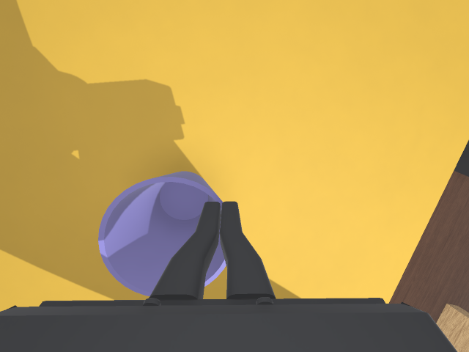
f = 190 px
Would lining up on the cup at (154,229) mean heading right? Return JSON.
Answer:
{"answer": false}
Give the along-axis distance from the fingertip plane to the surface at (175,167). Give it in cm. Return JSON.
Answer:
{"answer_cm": 8.7}
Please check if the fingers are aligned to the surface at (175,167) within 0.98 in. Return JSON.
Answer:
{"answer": false}
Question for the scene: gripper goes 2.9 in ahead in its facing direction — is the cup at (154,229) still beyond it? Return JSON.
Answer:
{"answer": false}
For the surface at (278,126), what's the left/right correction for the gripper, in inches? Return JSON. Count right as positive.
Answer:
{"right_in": 2.2}
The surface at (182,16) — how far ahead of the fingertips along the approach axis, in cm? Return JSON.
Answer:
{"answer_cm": 13.9}
